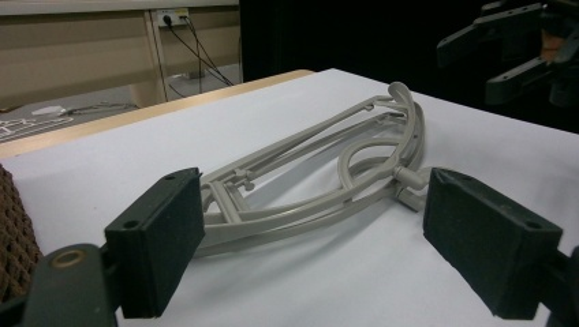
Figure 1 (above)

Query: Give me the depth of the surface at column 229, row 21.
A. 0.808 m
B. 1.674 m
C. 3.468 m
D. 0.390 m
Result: B.
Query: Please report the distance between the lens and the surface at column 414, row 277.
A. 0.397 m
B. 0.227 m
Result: B.
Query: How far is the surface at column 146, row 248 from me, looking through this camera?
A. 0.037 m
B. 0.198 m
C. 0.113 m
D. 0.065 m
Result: D.
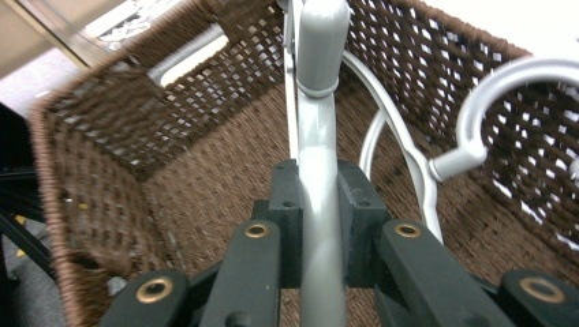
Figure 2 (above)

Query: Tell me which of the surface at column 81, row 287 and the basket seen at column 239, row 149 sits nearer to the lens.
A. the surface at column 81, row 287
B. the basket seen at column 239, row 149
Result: A.
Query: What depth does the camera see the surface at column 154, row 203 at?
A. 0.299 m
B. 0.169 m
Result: A.
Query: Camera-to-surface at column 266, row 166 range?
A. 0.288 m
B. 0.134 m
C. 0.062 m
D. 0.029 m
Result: A.
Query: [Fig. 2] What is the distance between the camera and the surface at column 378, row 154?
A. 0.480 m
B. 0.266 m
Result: B.
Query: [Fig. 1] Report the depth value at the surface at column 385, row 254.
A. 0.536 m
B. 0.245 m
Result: B.
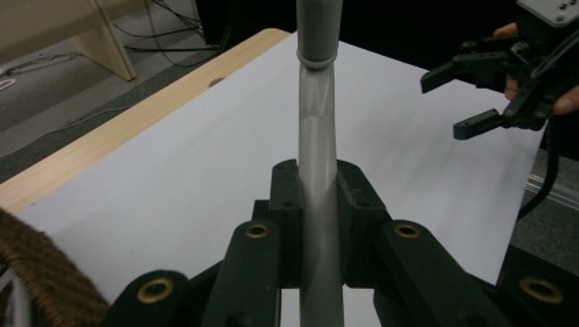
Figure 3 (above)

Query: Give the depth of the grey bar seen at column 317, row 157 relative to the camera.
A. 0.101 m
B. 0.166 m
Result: A.
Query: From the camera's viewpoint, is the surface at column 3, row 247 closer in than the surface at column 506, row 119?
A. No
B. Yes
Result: B.
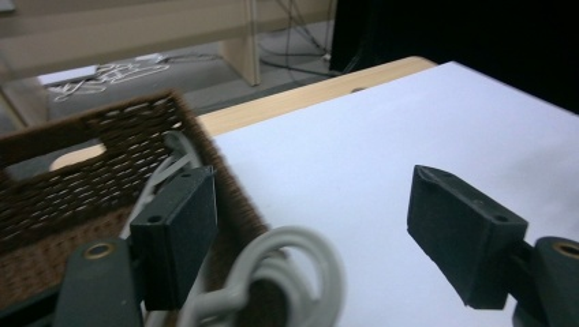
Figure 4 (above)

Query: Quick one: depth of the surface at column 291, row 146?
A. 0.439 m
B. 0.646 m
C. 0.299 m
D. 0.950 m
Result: A.
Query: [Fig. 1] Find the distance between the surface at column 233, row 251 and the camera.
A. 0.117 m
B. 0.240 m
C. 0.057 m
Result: B.
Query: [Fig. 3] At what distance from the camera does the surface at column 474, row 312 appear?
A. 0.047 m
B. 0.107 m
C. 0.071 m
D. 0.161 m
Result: A.
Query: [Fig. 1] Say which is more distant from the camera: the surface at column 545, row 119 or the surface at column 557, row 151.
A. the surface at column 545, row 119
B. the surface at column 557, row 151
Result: A.
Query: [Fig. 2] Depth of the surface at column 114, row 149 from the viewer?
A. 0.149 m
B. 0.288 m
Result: B.
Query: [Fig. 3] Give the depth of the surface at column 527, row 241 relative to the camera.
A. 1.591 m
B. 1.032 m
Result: B.
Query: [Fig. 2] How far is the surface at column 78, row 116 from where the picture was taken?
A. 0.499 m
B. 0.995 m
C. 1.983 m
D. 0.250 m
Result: D.
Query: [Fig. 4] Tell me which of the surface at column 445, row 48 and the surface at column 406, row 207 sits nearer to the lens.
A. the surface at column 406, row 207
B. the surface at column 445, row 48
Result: A.
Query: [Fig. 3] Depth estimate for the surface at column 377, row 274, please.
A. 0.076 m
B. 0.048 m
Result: A.
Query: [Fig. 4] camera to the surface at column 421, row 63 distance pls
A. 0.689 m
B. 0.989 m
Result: A.
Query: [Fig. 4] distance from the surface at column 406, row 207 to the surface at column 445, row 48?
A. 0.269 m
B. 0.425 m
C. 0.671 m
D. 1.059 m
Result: D.
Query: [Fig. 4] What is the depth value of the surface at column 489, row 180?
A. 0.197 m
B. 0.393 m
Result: B.
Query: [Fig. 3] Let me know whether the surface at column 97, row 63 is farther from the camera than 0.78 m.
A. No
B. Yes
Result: B.
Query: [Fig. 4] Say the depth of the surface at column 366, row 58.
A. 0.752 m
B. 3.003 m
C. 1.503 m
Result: C.
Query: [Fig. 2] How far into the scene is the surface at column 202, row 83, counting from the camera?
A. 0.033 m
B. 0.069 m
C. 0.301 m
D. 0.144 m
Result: C.
